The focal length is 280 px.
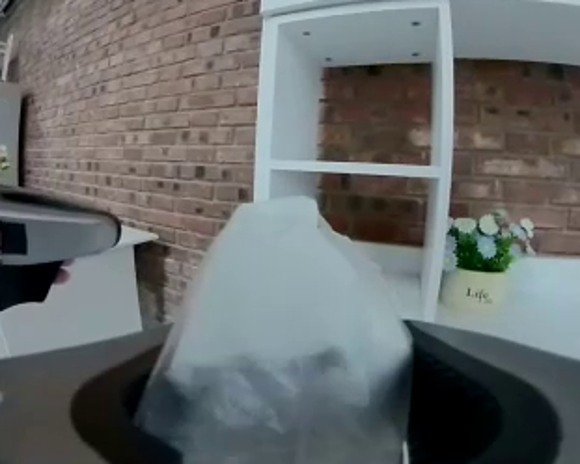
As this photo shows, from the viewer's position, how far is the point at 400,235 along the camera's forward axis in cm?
66.9

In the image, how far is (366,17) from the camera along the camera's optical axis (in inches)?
13.28

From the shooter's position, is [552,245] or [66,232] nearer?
[66,232]

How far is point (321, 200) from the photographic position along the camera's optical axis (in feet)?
2.394

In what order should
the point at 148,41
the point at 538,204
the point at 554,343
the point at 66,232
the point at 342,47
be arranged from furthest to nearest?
the point at 148,41
the point at 538,204
the point at 342,47
the point at 554,343
the point at 66,232

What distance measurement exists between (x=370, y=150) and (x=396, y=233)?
220 millimetres

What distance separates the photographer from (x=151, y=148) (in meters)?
0.956

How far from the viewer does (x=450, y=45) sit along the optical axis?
288 millimetres

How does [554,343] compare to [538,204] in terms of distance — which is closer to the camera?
[554,343]

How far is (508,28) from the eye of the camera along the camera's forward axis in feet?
1.007

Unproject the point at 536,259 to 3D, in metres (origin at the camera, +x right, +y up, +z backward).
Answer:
(0.526, -0.081, -0.487)

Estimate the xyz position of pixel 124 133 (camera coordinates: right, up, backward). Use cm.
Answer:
(-67.8, 37.5, -101.1)

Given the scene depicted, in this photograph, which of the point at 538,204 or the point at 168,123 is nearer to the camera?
the point at 538,204

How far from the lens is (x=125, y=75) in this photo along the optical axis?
958 millimetres

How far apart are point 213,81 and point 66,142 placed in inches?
40.55

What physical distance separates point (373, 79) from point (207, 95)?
1.703 feet

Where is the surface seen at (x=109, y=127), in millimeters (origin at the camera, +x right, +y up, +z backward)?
(-784, 418, -1049)

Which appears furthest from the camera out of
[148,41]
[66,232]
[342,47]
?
[148,41]

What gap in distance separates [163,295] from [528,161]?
1.256 meters

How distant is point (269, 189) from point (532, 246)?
62.7cm

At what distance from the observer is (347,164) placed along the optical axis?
381 mm

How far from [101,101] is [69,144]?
362 millimetres

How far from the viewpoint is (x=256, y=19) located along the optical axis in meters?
0.692
